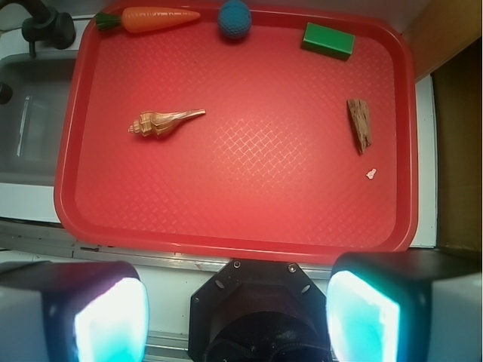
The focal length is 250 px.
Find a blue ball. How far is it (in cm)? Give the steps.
Position in the image: (235, 19)
Opposite edges: (217, 19), (251, 19)
Size in the image = 251 - 217 = 34 px
Physical size ≈ 4.0 cm
Depth = focal length × physical size / size in the image = 250 × 4.0 / 34 = 29.4 cm
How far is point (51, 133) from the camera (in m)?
0.305
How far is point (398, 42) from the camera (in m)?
0.283
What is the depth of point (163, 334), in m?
0.277
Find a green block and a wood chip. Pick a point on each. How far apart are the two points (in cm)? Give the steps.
Green block: pixel (329, 40), depth ≈ 29.1 cm
Wood chip: pixel (359, 124), depth ≈ 27.6 cm
Offset in the image plane ≈ 11.1 cm
Depth offset = 29.1 - 27.6 = 1.5 cm
Straight-line distance = √(offset in the image plane² + depth offset²) = √(11.1² + 1.5²) = 11.2 cm
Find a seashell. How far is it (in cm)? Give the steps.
Position in the image: (162, 123)
Opposite edges: (166, 112), (167, 134)
Size in the image = √((167 - 166)² + (134 - 112)²) = 22 px
Physical size ≈ 2.5 cm
Depth = focal length × physical size / size in the image = 250 × 2.5 / 22 = 28.4 cm
